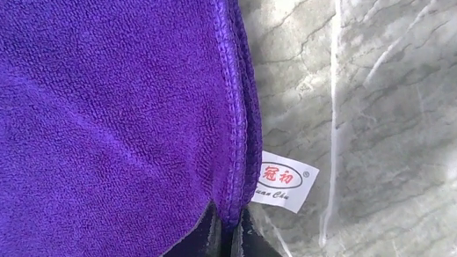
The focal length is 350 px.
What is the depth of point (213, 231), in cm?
10.6
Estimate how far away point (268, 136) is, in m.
0.146
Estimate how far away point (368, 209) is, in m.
0.156
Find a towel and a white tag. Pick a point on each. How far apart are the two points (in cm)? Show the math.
Towel: at (113, 123), depth ~ 13.9 cm
White tag: at (286, 180), depth ~ 15.3 cm
Gap across the image ~ 7.5 cm
Depth gap = 15.3 - 13.9 = 1.4 cm
Total distance = sqrt(gap across the image**2 + depth gap**2) = sqrt(7.5**2 + 1.4**2) = 7.6 cm
